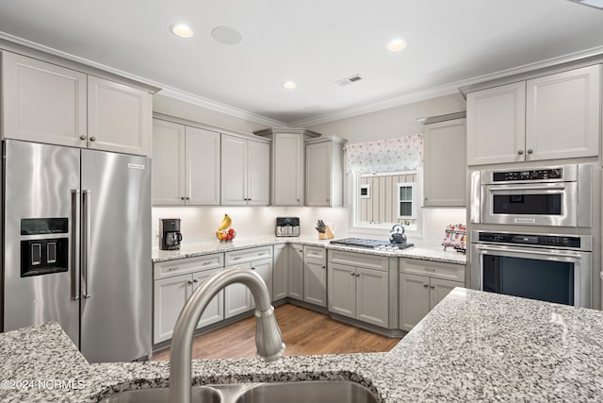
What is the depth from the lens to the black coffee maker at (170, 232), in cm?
316.2
